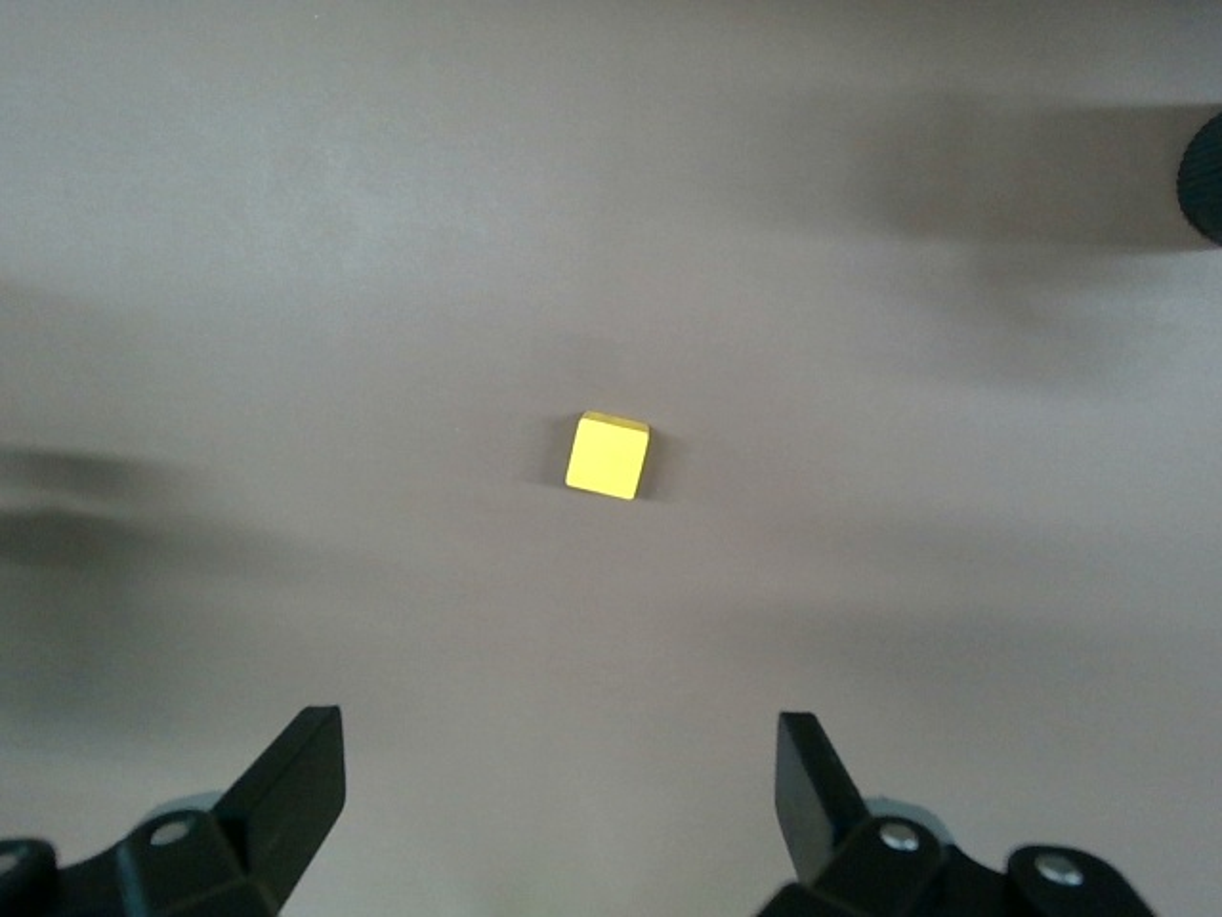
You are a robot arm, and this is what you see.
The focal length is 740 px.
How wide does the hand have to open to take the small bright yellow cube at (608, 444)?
4.9 centimeters
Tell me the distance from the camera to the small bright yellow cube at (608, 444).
51.7 centimeters
